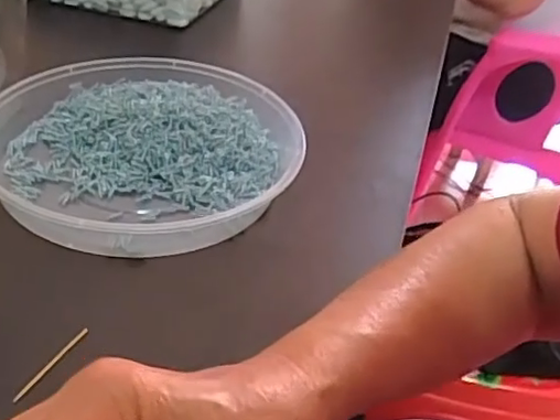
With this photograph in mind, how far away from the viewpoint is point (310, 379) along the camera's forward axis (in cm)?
24.6

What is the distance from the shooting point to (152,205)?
45.2 cm

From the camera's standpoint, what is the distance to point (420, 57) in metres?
0.93

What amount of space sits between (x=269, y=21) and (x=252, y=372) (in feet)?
2.13

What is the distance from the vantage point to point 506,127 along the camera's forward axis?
1.23 meters

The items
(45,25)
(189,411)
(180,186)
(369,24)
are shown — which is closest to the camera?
(189,411)

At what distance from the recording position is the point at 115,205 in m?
0.45

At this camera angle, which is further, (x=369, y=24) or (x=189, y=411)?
(x=369, y=24)

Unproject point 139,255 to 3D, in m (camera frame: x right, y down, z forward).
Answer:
(-0.090, 0.029, 0.404)

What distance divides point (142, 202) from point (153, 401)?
0.26 meters

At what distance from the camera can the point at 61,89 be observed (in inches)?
20.87

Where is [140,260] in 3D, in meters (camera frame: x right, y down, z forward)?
(-0.089, 0.033, 0.406)

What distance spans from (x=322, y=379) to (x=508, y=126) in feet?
3.50

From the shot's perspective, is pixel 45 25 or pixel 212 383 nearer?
pixel 212 383

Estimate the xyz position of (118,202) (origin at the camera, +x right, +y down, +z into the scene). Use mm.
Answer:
(-115, -5, 449)

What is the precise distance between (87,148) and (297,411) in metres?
0.32

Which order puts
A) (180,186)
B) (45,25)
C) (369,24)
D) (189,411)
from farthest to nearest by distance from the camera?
(369,24), (45,25), (180,186), (189,411)

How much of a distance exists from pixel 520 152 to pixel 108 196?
3.226 ft

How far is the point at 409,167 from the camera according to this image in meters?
0.54

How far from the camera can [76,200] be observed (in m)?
0.45

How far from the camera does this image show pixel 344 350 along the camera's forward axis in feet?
0.88

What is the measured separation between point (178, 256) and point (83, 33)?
0.42 meters
